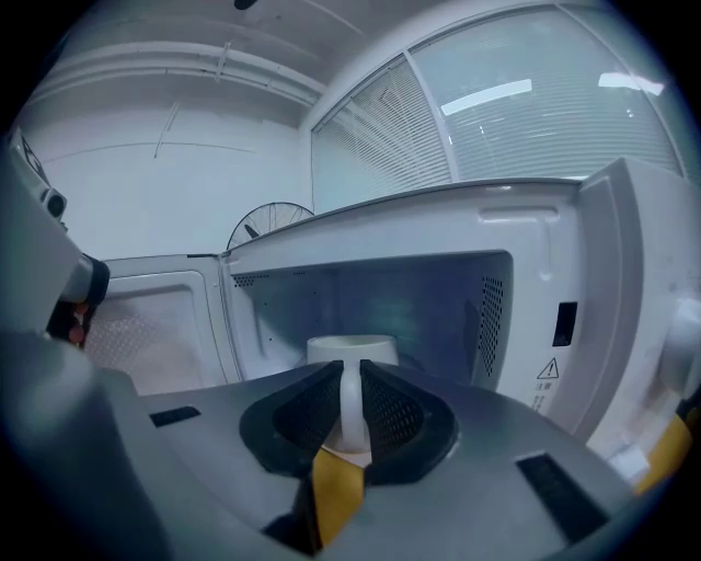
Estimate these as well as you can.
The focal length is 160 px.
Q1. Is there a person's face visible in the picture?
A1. No, there isn't.

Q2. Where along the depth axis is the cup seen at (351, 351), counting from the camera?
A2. 5 in.

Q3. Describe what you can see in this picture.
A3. A gripper holds a white cup by its handle in front of an open white microwave, in a room with white walls and windows with blinds.

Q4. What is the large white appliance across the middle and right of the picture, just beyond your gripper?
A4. A microwave oven

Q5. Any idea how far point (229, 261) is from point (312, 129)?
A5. 71 in.

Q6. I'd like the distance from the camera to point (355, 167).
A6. 37 in.

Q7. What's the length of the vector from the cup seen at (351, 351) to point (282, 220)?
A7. 42 in.

